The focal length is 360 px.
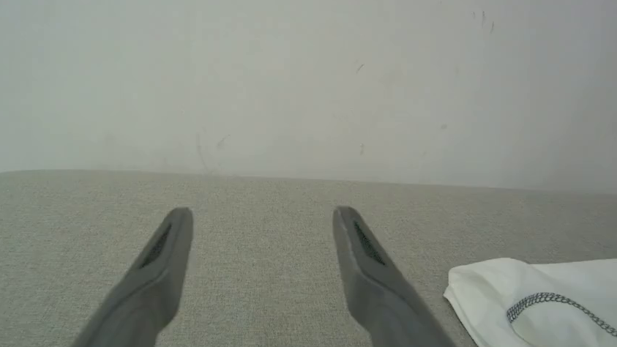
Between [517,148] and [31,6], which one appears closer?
[31,6]

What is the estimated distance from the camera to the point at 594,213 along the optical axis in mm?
456

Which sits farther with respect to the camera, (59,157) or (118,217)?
(59,157)

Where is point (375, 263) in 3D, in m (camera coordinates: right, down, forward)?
(0.015, 0.020, 0.083)

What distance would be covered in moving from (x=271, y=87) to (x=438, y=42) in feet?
0.812

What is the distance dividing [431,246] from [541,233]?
13.6 centimetres

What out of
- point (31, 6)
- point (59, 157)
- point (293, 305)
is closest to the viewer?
point (293, 305)

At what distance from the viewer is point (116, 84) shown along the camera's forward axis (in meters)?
0.503

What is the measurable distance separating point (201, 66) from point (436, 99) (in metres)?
0.360

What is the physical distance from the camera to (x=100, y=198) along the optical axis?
36.0cm

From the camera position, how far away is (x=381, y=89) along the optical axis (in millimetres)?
555

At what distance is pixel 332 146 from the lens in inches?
23.38

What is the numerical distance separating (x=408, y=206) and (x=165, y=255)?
35.5 centimetres

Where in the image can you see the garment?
[600, 328]

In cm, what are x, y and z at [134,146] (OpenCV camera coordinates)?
(-27.7, -4.4, 55.3)

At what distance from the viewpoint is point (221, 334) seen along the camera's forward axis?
22.7 centimetres

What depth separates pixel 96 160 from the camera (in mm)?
556

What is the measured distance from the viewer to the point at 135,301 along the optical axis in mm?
72
